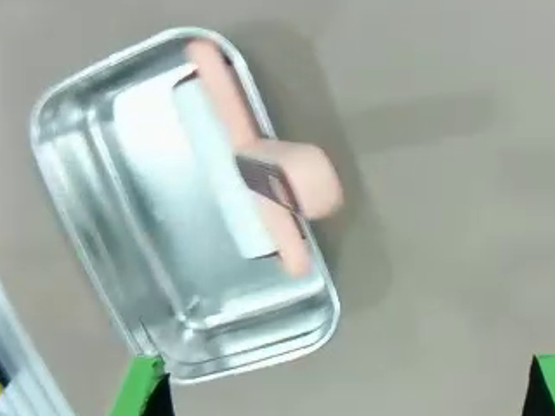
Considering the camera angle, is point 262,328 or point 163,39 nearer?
point 163,39

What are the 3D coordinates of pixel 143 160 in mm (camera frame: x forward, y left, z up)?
(383, 83, 29)

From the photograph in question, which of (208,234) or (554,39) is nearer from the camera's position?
(554,39)

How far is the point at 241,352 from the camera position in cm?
36.4

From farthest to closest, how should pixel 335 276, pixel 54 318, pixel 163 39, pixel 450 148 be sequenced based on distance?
pixel 54 318 > pixel 335 276 > pixel 450 148 > pixel 163 39

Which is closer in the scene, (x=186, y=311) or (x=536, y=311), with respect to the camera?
(x=536, y=311)

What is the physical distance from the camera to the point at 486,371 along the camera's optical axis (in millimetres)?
389

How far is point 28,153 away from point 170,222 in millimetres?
109

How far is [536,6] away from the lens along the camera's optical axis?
12.51 inches

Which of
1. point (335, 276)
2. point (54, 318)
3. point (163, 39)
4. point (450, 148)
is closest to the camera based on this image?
point (163, 39)

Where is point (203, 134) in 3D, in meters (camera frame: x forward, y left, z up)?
(0.323, 0.039, 0.038)

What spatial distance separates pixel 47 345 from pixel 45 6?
238mm

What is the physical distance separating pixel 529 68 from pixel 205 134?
18.3cm

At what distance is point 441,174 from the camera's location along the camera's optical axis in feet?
1.167

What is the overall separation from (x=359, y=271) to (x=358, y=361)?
2.54 inches

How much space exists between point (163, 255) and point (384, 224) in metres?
0.141

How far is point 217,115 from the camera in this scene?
312 mm

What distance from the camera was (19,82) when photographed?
0.383 meters

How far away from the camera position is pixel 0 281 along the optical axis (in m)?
0.429

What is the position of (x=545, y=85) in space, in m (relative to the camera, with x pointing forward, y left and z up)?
(0.330, -0.151, 0.070)

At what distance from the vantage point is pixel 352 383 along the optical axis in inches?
16.01

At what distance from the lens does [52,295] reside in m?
0.425

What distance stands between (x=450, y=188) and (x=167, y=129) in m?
0.172
